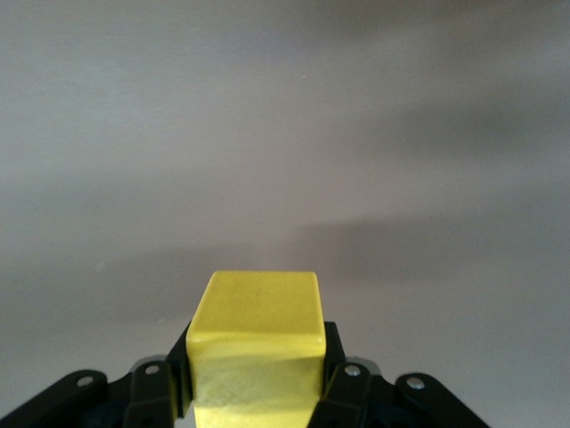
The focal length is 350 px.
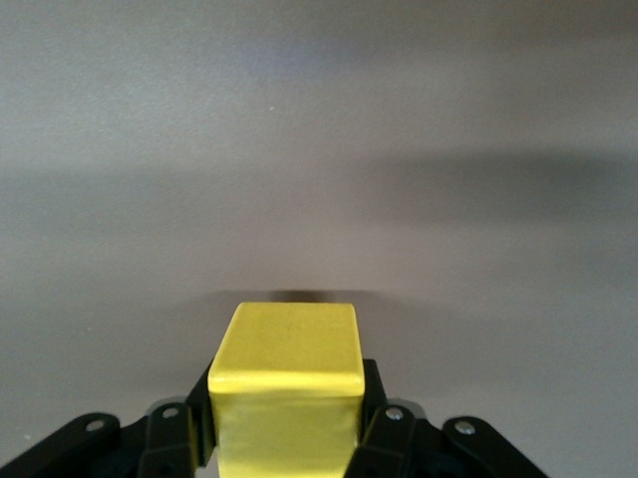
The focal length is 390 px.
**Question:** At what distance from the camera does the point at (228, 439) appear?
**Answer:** 5.0 inches.

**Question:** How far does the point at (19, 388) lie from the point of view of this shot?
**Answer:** 8.2 inches.

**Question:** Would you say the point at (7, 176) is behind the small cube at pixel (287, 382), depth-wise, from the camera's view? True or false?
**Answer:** True.

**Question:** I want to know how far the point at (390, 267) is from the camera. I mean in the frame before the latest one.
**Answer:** 10.9 inches.

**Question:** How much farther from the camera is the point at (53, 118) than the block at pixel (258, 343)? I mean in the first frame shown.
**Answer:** 4.9 inches.

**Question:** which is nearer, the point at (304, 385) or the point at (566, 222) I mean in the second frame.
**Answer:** The point at (304, 385).

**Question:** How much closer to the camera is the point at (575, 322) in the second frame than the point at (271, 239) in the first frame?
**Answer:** 3.3 inches.

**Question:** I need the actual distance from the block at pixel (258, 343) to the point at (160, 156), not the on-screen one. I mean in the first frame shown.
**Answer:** 7.0 inches.

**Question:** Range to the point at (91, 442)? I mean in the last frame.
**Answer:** 4.0 inches.

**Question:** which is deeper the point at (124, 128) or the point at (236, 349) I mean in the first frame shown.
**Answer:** The point at (124, 128).

